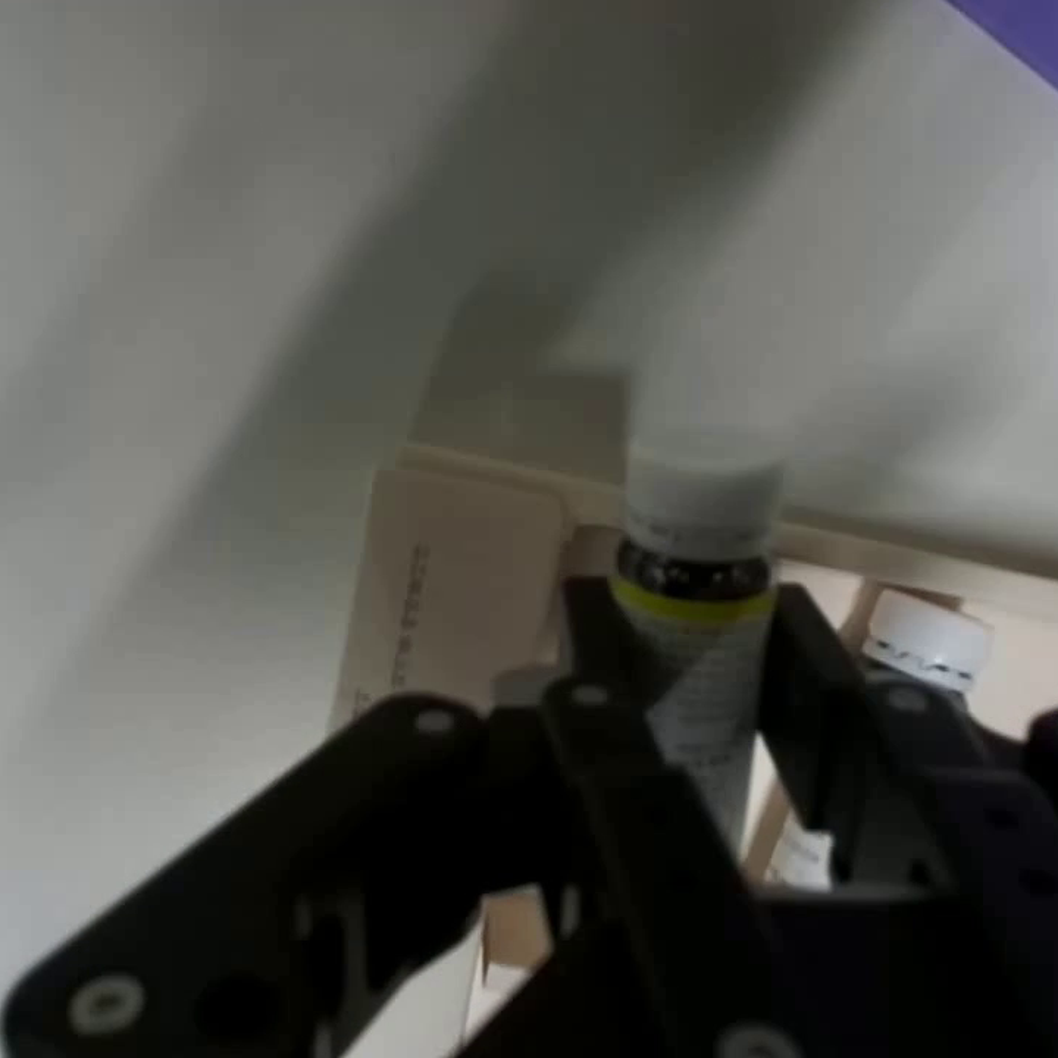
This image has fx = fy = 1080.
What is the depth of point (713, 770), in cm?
15.5
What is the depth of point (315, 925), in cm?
9.4
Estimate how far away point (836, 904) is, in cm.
9.6
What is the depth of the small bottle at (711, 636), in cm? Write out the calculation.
Real size ≈ 2.0 cm
Edges: (632, 626), (767, 643)
Size in pixels = √((767 - 632)² + (643 - 626)²) = 136 px
Distance = focal length · real size / size in pixels = 1080 · 2.0 / 136 = 15.9 cm
